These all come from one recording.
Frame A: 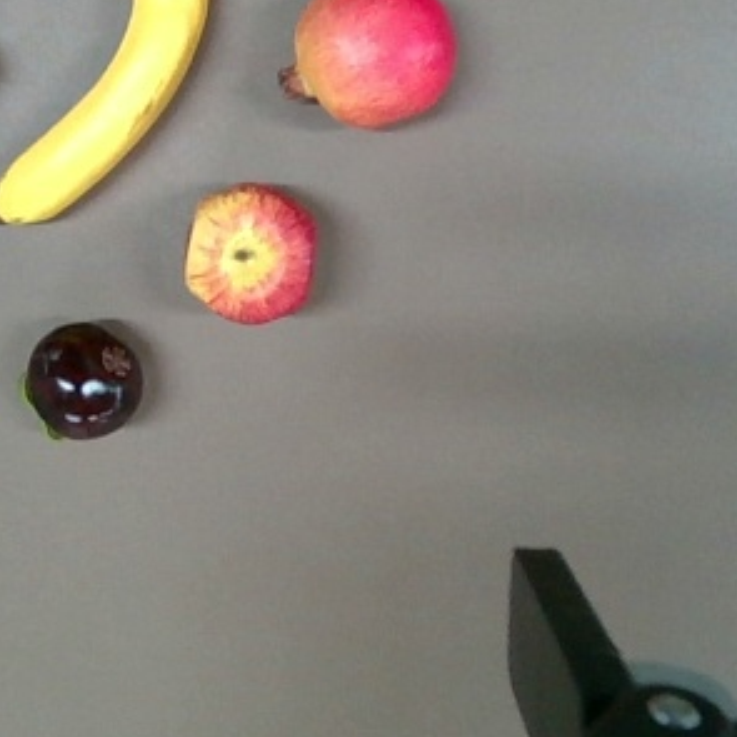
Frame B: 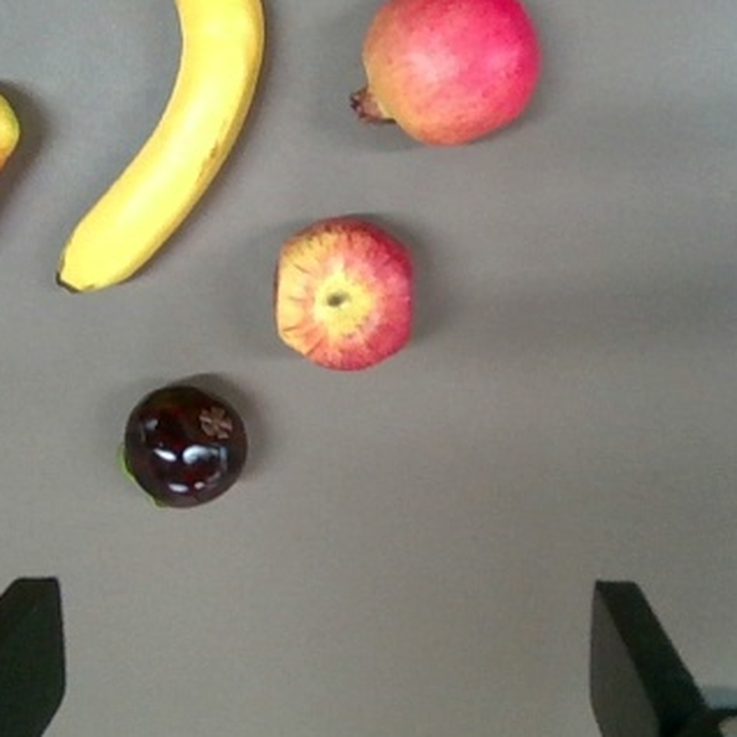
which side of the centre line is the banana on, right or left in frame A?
left
